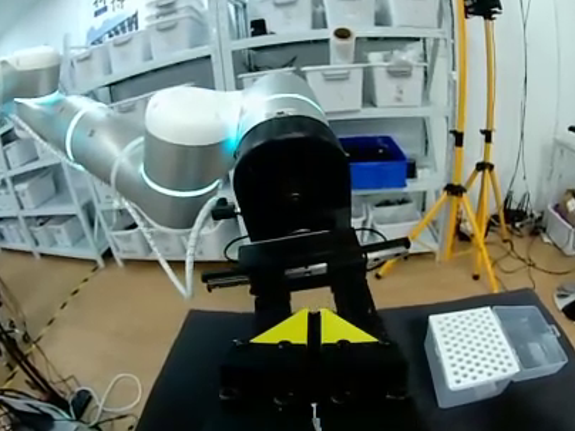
> how far away is point [286, 17] from the camera in this shot
No need to be exact.
1.3 metres
> Would you say point [252, 39] lies more than 0.79 metres from where the camera is? Return a boolean.
true
> Point [447, 36]: less than 0.7 metres from camera? Return a boolean.
false
> How much distance separates the camera from point [131, 221]? No need to be exact.
2.2 metres
> Is point [443, 316] further back in the scene than point [363, 177]? Return a boolean.
false
